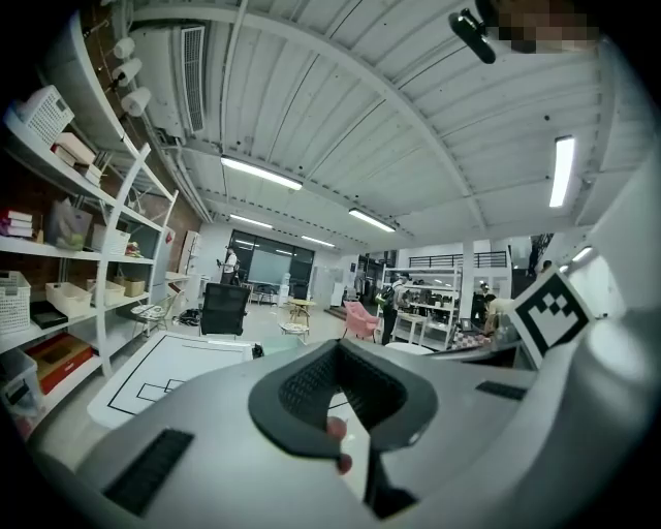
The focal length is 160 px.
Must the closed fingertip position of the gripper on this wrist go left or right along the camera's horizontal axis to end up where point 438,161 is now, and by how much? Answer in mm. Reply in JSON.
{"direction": "right", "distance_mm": 1404}

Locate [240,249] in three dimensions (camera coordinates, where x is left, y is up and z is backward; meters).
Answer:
(3.060, 0.481, -4.681)

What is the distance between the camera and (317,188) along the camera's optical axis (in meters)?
2.66

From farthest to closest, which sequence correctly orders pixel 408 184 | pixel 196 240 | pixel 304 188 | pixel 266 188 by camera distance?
pixel 196 240 > pixel 266 188 > pixel 304 188 > pixel 408 184

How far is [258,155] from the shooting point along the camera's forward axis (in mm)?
2049

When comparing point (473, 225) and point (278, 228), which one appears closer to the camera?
point (473, 225)

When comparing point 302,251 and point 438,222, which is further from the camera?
point 302,251

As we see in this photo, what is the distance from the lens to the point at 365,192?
2724mm

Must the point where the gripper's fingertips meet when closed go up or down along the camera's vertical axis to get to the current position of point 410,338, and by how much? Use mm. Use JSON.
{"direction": "down", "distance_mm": 1417}

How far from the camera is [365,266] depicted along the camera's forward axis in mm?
4959

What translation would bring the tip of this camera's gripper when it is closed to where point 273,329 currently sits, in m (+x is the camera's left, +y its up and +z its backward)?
(1.295, -1.352, -2.982)

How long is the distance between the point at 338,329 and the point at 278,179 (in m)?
3.69

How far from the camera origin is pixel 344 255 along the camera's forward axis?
5.29 m

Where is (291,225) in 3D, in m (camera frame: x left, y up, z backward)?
(1.205, 1.126, -4.405)

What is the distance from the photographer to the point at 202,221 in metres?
4.29

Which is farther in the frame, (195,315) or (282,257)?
(282,257)

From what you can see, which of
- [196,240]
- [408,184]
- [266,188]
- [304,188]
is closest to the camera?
[408,184]

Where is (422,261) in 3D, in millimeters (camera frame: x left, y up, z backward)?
(-3242, 77, -5148)

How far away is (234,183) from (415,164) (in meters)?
3.50

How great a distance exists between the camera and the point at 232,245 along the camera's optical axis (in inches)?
181.45

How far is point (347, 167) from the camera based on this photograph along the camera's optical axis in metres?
2.18

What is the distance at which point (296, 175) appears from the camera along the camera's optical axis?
2.48 meters

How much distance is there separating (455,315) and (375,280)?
2.60 m

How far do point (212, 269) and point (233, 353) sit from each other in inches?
202.90

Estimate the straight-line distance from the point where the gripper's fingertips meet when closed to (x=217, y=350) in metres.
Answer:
0.77

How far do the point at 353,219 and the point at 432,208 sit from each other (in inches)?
74.04

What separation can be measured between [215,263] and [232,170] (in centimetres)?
328.2
